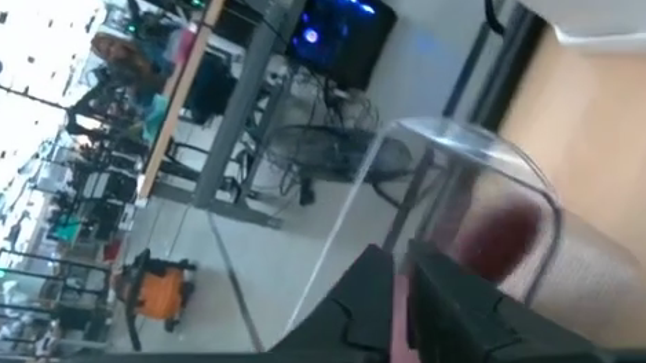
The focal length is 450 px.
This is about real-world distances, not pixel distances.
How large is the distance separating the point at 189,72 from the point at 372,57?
940 millimetres

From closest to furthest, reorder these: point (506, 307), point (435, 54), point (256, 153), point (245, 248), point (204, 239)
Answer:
point (506, 307), point (435, 54), point (256, 153), point (245, 248), point (204, 239)

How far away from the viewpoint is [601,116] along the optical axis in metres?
0.27

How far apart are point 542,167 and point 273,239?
2.47 metres

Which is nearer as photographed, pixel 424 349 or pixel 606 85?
pixel 424 349

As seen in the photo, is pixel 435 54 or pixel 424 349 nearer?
pixel 424 349

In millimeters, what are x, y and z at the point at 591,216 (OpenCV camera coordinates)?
(163, 21, 260)

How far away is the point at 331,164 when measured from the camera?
5.378 feet

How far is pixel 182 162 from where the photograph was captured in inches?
113.83

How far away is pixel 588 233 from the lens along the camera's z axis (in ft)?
0.85

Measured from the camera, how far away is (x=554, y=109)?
1.004 ft

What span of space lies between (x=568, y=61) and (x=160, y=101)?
2.42 metres

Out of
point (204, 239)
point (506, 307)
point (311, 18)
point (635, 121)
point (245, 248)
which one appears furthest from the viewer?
point (204, 239)

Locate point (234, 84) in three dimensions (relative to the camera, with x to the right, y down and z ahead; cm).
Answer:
(-50.7, -56.3, 261.4)

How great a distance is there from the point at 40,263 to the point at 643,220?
4.72m

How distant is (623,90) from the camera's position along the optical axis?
0.871 feet

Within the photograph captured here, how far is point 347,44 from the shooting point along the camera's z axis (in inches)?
89.66

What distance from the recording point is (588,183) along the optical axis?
0.879ft

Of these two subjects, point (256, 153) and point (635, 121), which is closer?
point (635, 121)

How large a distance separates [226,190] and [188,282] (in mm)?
1325

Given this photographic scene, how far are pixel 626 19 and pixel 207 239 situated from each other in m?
3.79

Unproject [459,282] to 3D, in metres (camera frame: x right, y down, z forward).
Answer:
(0.024, 0.018, 0.079)

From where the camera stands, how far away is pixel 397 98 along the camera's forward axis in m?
2.07
